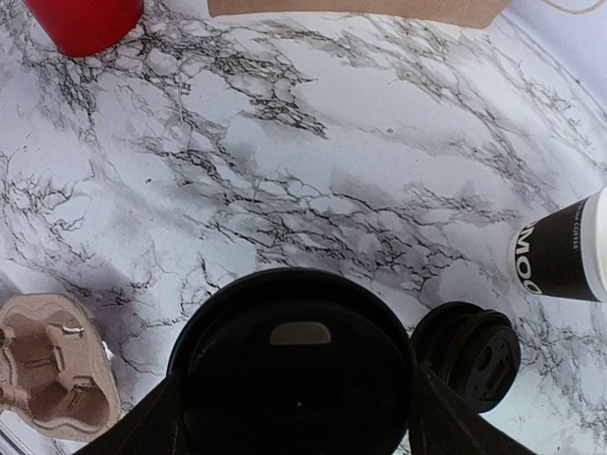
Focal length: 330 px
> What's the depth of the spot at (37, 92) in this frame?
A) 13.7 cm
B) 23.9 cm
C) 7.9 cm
B
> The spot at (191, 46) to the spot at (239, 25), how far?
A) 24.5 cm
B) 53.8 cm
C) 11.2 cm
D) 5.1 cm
D
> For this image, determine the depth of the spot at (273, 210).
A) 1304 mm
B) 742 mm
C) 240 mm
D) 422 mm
C
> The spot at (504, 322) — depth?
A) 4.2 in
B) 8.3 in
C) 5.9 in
B
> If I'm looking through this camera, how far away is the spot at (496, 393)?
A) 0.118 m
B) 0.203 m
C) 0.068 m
B
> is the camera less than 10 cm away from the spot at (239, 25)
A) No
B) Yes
A
